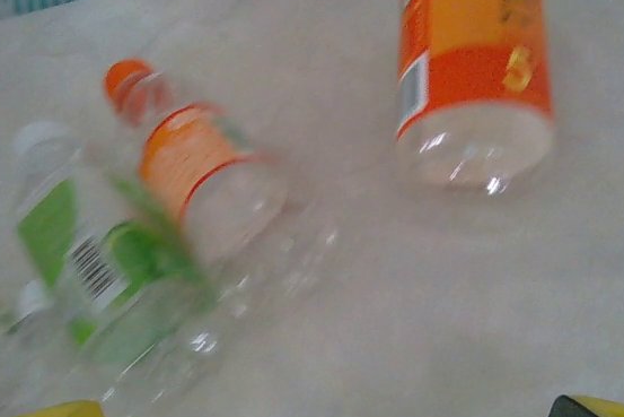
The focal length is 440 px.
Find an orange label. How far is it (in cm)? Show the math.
Pixel: (474, 35)
Opposite edges: (401, 59), (546, 59)
Span in pixels = 546 - 401 = 145 px
True span ~ 5.3 cm
Depth = focal length * true span / span in pixels = 440 * 5.3 / 145 = 16.1 cm
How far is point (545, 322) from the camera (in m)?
0.183
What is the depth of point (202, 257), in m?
0.186
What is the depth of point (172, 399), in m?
0.225
